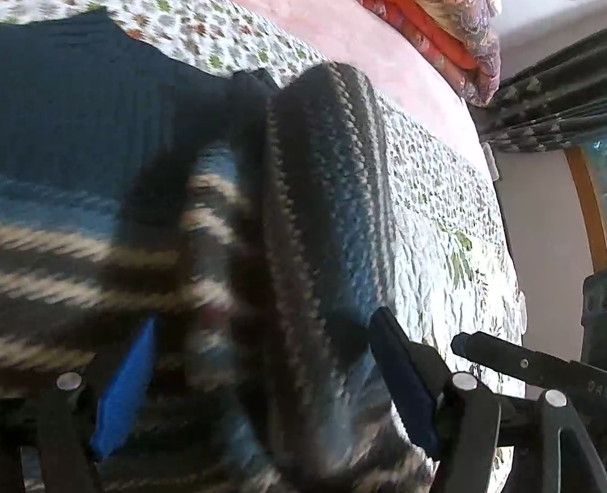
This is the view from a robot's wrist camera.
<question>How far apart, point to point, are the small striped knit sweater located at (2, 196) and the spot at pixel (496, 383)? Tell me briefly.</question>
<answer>About 63.7 cm apart.</answer>
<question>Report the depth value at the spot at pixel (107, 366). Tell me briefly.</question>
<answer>I'd estimate 7.6 cm.</answer>
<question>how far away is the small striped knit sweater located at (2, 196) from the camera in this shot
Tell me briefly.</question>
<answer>Its depth is about 8.9 cm.</answer>
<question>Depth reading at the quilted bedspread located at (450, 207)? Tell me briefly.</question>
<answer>45.9 cm from the camera.</answer>
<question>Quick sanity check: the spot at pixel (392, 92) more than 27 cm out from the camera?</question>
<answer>yes</answer>
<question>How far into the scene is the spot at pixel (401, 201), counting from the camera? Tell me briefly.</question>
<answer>It's about 35.8 cm away.</answer>
